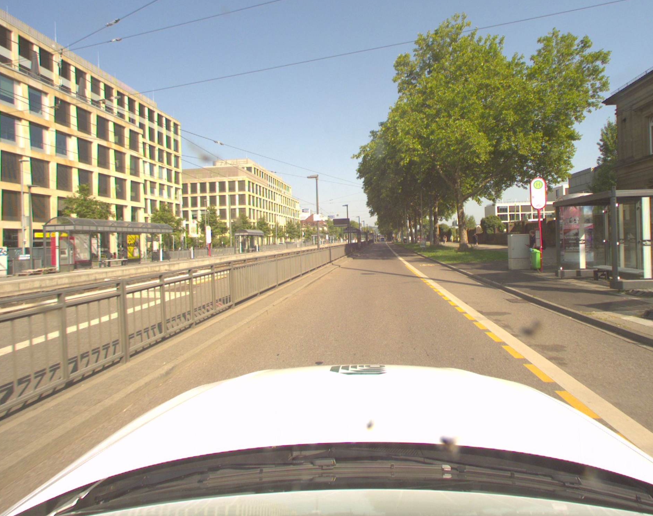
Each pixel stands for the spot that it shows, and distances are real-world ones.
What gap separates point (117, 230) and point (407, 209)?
53.6 metres

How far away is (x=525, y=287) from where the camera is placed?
952 centimetres

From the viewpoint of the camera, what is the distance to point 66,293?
46.4ft

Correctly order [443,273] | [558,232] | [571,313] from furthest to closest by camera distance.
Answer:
1. [443,273]
2. [558,232]
3. [571,313]

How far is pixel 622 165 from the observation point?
19100mm

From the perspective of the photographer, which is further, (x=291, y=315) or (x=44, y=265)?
(x=44, y=265)

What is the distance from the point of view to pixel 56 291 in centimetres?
1434

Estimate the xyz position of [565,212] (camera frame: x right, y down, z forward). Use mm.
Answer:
(8622, -1619, 11339)

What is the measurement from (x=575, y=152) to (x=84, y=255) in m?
36.6

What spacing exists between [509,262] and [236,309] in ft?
38.3

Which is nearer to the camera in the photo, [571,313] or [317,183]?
[571,313]

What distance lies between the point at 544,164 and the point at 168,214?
4568cm

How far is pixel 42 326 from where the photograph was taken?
631 centimetres

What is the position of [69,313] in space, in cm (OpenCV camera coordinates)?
(-513, 107, 732)

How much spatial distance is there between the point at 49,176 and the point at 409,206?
48.9 m

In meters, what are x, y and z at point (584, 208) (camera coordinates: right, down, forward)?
(9.06, -1.70, 10.97)

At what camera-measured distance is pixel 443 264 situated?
18727mm

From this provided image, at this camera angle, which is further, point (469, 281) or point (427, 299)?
point (469, 281)

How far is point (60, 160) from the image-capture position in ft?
132

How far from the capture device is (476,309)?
7.32 metres

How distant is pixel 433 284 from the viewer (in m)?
11.7

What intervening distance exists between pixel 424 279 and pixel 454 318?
264 inches

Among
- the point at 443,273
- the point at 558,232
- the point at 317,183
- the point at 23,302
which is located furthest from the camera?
the point at 317,183
